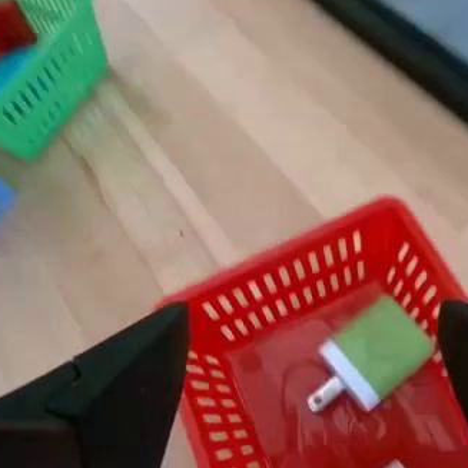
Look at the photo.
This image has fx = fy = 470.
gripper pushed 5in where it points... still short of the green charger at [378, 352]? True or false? False
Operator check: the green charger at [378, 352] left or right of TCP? I'm going with right.
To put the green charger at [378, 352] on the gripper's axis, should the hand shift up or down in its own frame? Shift down.
